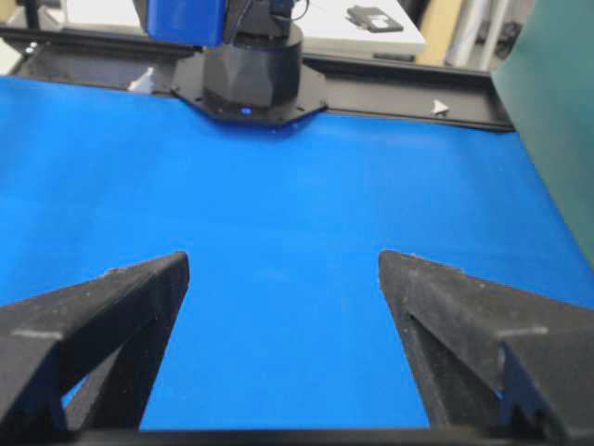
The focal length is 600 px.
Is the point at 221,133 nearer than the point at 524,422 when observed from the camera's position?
No

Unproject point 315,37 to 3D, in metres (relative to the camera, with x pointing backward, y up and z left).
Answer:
(-1.063, 0.340, -0.038)

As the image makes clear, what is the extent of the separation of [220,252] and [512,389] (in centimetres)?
47.9

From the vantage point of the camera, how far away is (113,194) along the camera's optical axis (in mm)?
603

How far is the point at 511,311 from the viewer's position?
10.2 centimetres

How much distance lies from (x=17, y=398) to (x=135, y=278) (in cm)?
4.7

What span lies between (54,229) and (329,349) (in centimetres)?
27.4

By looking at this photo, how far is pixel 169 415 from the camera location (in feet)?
1.392

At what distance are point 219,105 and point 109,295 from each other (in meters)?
0.643

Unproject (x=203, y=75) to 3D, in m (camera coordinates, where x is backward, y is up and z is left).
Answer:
(-0.765, 0.196, 0.114)

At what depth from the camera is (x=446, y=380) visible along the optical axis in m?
0.125

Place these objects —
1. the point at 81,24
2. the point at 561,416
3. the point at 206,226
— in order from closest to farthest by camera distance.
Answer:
the point at 561,416 → the point at 206,226 → the point at 81,24

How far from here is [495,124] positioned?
31.54 inches

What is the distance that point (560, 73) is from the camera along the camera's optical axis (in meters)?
0.734

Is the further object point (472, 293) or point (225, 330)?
point (225, 330)

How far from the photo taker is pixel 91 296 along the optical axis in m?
0.111

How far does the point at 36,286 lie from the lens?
49.8cm

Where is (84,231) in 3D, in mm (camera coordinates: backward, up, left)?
(-557, -1, 192)

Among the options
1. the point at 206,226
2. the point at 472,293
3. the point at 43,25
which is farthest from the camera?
the point at 43,25

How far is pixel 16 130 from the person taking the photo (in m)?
0.665

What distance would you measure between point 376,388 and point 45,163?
408mm

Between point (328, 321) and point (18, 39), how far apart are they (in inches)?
25.60

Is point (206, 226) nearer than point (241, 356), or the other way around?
point (241, 356)
